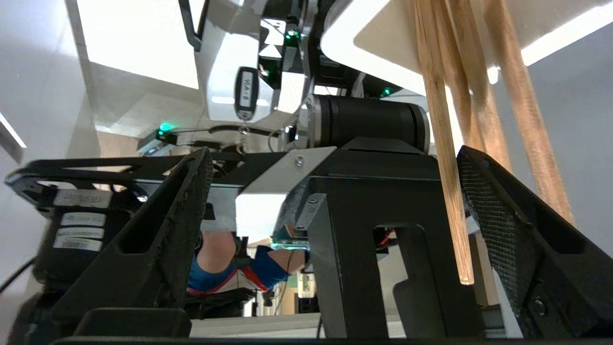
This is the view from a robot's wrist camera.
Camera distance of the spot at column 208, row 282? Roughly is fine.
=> 145 centimetres
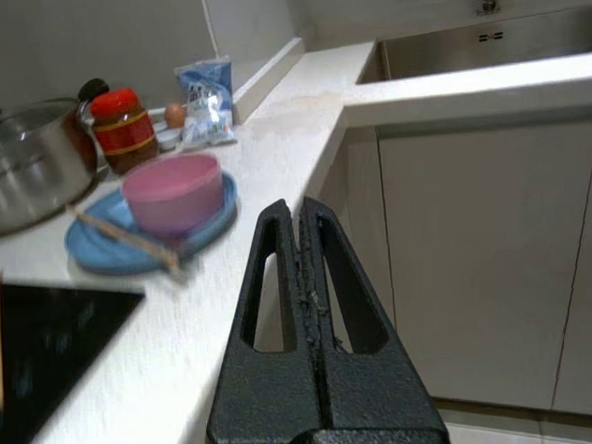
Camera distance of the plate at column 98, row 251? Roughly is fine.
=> 46 centimetres
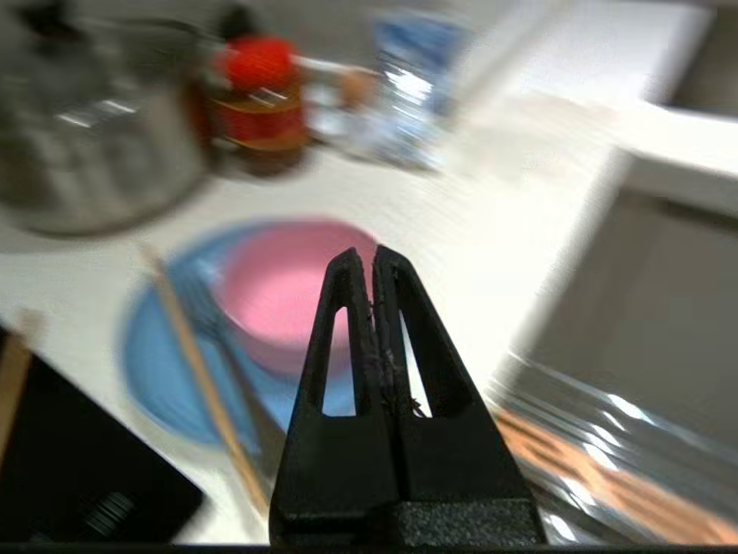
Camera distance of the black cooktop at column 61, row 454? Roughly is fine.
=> 29 centimetres
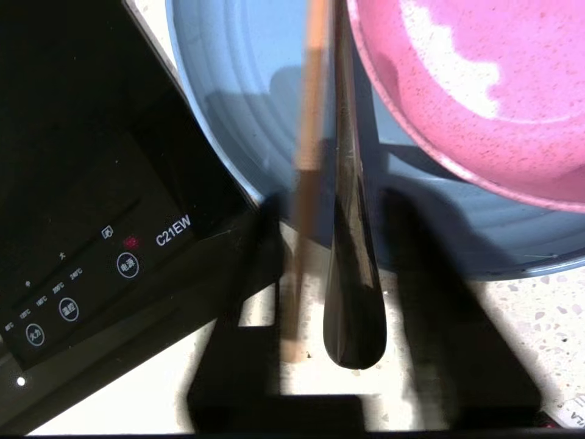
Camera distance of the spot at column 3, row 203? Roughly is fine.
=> 22 centimetres
